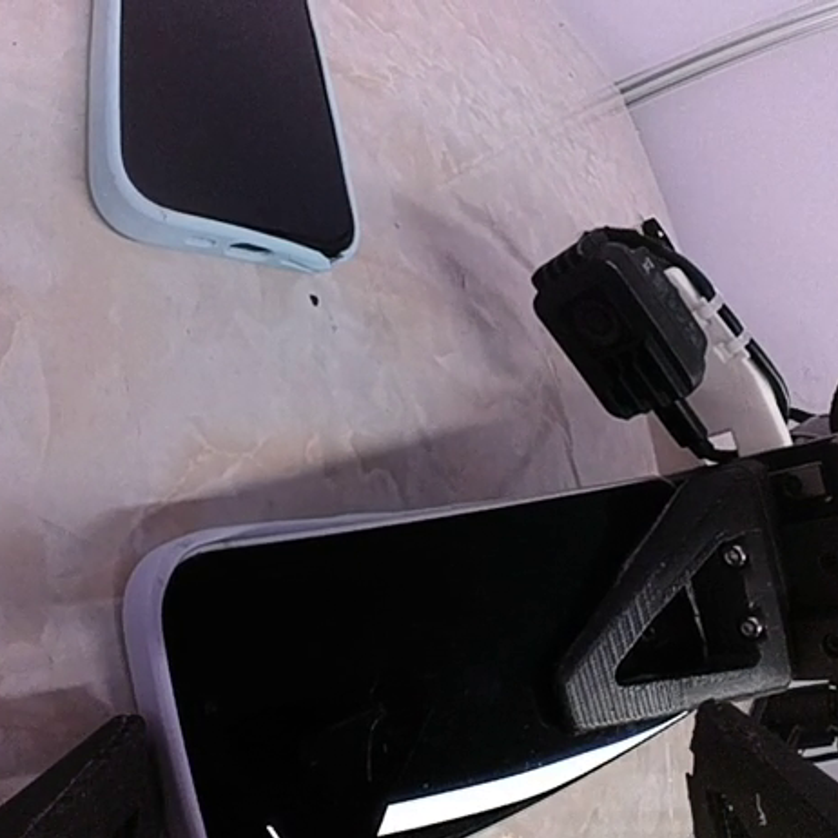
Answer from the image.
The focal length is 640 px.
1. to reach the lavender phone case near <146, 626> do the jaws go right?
no
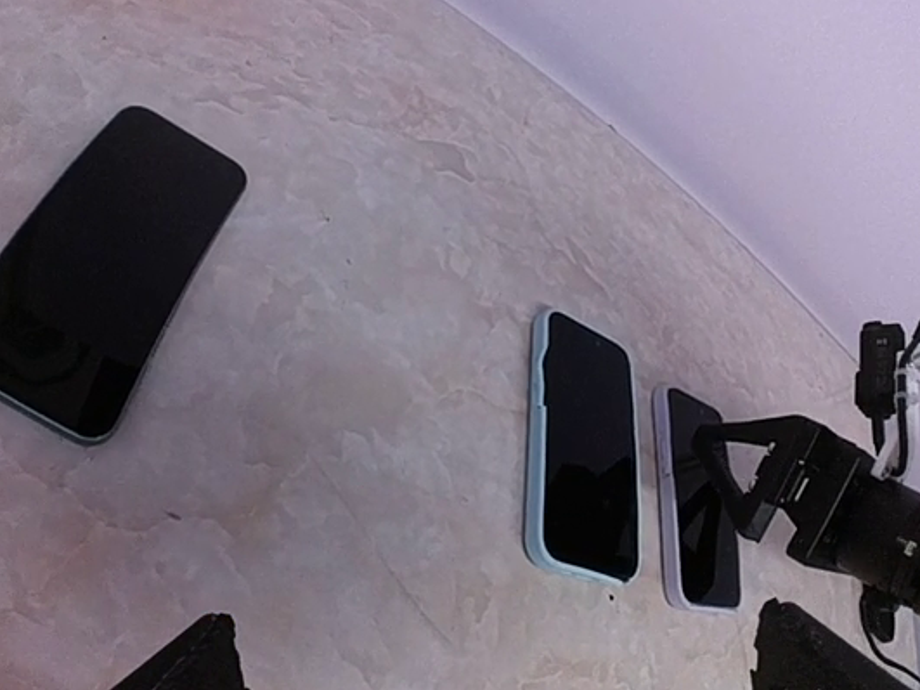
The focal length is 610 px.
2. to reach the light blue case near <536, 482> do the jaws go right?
yes
